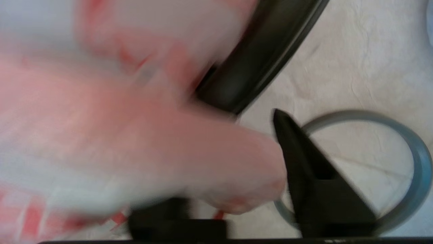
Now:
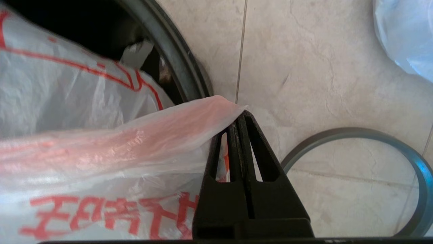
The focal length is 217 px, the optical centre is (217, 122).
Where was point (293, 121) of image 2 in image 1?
[312, 95]
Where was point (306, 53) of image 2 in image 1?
[346, 21]
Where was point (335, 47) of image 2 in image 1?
[379, 21]
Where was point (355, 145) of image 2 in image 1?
[367, 129]
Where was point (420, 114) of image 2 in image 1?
out of view
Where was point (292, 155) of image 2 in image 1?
[303, 130]
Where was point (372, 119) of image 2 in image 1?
[391, 106]
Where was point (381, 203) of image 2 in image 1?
[373, 188]
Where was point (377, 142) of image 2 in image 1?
[388, 129]
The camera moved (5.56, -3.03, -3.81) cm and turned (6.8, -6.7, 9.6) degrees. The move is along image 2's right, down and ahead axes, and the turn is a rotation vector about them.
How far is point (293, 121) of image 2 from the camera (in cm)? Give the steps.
In image 1: (312, 95)
Lens distortion: small
Without the rotation = (312, 95) rotated by (-6.8, 6.7, -9.6) degrees = (338, 102)
Disparity in x = 338 - 293 = 45 px
Pixels from centre = 338 - 217 = 121 px
Depth = (focal length · move right - pixels from centre · move ahead) / disparity = (217 · 5.56 - 121 · (-3.81)) / 45 = (1206.52 - (-461.01)) / 45 = 1667.53 / 45 = 37.1 cm
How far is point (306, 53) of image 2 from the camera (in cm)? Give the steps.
In image 1: (346, 21)
Lens distortion: small
Without the rotation = (346, 21) rotated by (-6.8, 6.7, -9.6) degrees = (357, 22)
Disparity in x = 357 - 306 = 51 px
Pixels from centre = 357 - 217 = 140 px
Depth = (focal length · move right - pixels from centre · move ahead) / disparity = (217 · 5.56 - 140 · (-3.81)) / 51 = (1206.52 - (-533.4)) / 51 = 1739.92 / 51 = 34.1 cm
